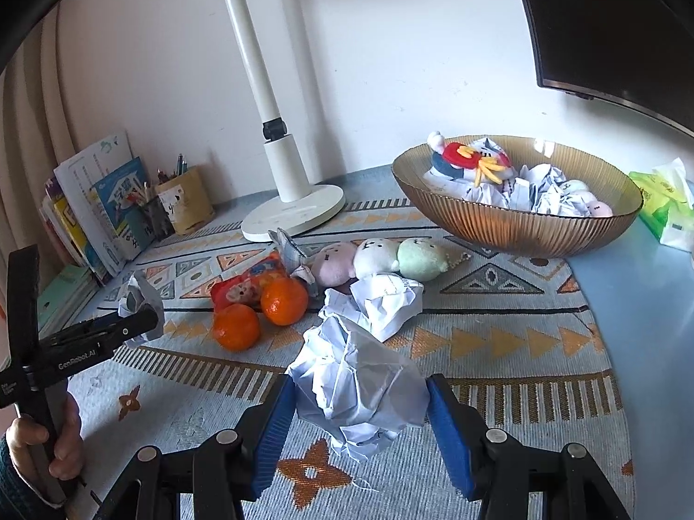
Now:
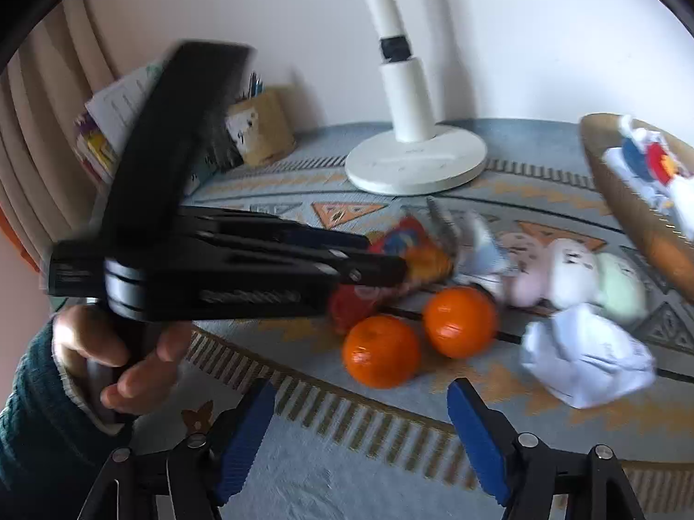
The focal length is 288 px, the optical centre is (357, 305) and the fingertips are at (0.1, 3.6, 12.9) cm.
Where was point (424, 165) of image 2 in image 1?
[291, 216]
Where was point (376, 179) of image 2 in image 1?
[259, 232]
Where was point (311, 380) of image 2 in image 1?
[200, 358]
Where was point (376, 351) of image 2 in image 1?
[227, 327]
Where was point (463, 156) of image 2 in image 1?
[322, 205]
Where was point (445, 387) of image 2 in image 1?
[278, 345]
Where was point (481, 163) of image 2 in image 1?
[336, 206]
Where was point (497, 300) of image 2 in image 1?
[310, 283]
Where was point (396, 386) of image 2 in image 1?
[247, 349]
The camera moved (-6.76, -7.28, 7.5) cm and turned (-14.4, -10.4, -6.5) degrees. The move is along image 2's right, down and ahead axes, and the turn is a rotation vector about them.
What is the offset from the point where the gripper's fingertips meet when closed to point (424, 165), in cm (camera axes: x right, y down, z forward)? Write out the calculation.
Match in image 1: (291, 216)
Lens distortion: too large to triangulate
Estimated depth: about 24.9 cm
Right of the camera: about 6.5 cm
Down from the camera: about -13.6 cm
Offset = (right, down, depth) - fingertips = (6.5, -13.6, 24.9) - (0.1, 3.6, 12.9) = (6.4, -17.2, 12.0) cm
Between the fingers? no
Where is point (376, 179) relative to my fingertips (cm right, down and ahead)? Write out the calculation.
Match in image 1: (259, 232)
Lens distortion: too large to triangulate
Estimated depth: about 25.4 cm
Right of the camera: about 1.8 cm
Down from the camera: about -12.0 cm
Offset = (right, down, depth) - fingertips = (1.8, -12.0, 25.4) - (0.1, 3.6, 12.9) = (1.7, -15.6, 12.5) cm
Between the fingers? no
